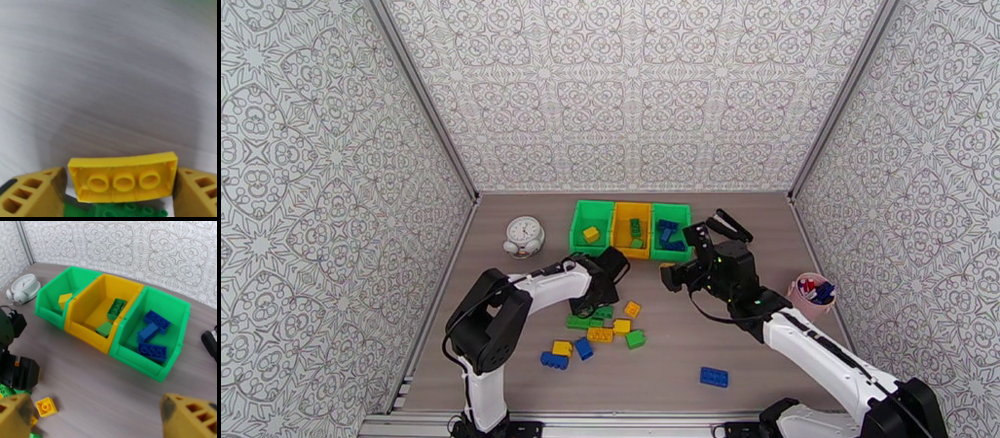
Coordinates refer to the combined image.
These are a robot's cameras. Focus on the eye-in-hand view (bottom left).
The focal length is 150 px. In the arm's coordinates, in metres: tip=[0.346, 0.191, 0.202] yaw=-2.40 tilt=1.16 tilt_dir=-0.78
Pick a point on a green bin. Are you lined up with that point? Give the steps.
Green bin: pixel (45, 298)
Where the gripper would land if it went straight down: (112, 421)
Offset right in the image ≈ -0.167 m
Offset up in the image ≈ 0.301 m
Image right, in the arm's axes = (cos(yaw), sin(yaw)) = (cos(-2.40), sin(-2.40)) = (-0.737, -0.675)
Image up, in the arm's axes = (-sin(yaw), cos(yaw)) = (0.675, -0.737)
Move = offset right × image right + offset up × image up = -0.167 × (-0.737, -0.675) + 0.301 × (0.675, -0.737) = (0.326, -0.109) m
New position = tip + move = (0.346, 0.191) + (0.326, -0.109) = (0.672, 0.082) m
Length of the move = √(0.326² + (-0.109)²) = 0.344 m
Lined up (within 0.02 m)? 0.344 ≥ 0.02, so no
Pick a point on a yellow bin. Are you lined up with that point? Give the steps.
Yellow bin: pixel (79, 326)
Where the gripper would land if it went straight down: (112, 421)
Offset right in the image ≈ -0.059 m
Offset up in the image ≈ 0.191 m
Image right, in the arm's axes = (cos(yaw), sin(yaw)) = (cos(-2.40), sin(-2.40)) = (-0.737, -0.675)
Image up, in the arm's axes = (-sin(yaw), cos(yaw)) = (0.675, -0.737)
Move = offset right × image right + offset up × image up = -0.059 × (-0.737, -0.675) + 0.191 × (0.675, -0.737) = (0.172, -0.101) m
New position = tip + move = (0.346, 0.191) + (0.172, -0.101) = (0.518, 0.090) m
Length of the move = √(0.172² + (-0.101)²) = 0.199 m
Lined up (within 0.02 m)? 0.199 ≥ 0.02, so no
